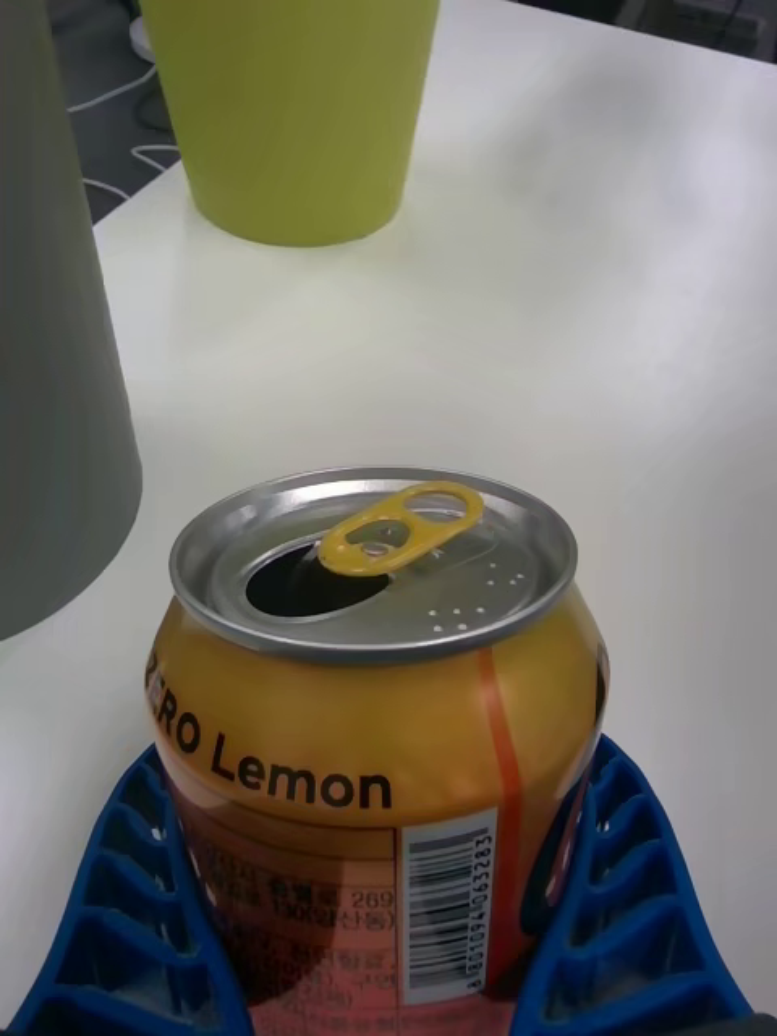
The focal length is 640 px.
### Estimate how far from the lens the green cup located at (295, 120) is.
Roughly 36.4 centimetres

